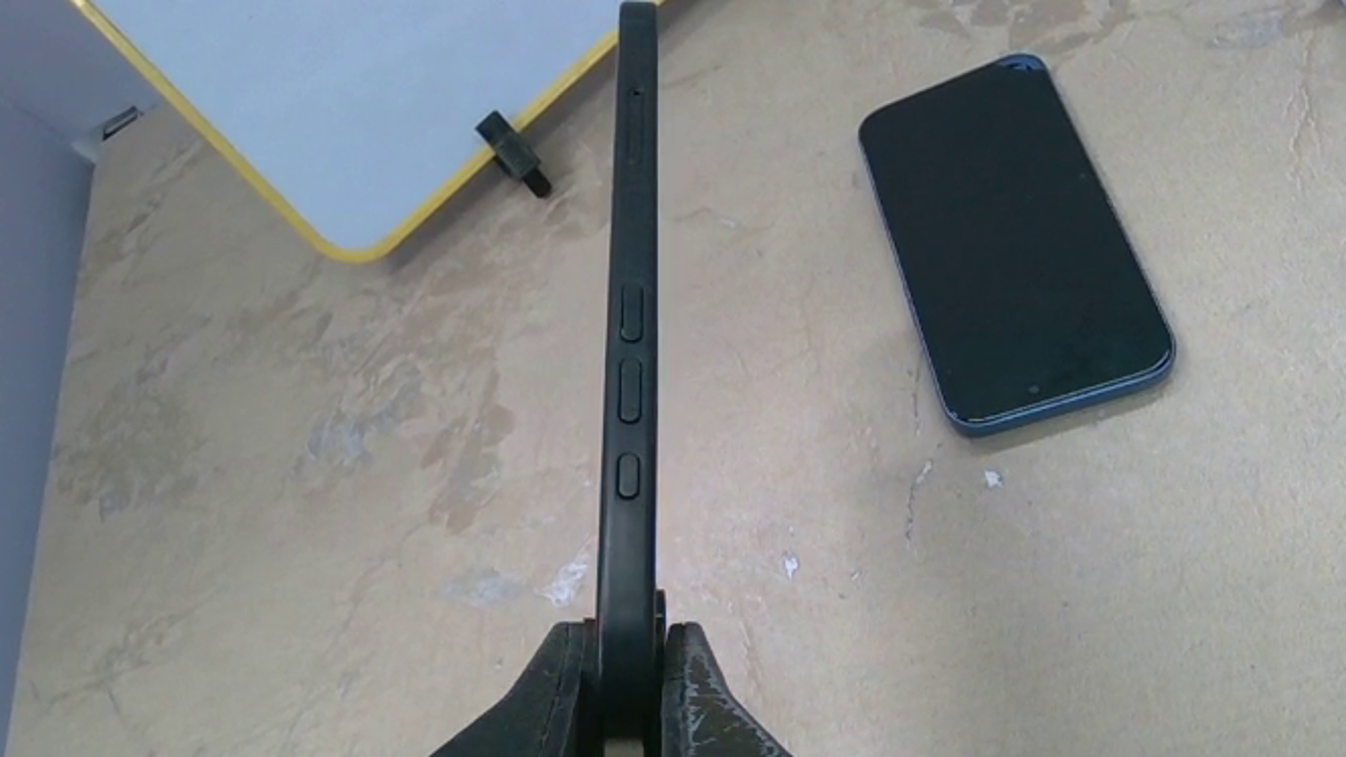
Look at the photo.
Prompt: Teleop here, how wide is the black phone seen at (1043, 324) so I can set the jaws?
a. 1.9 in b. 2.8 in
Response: b

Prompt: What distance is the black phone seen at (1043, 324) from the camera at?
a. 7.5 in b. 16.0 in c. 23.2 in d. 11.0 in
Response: d

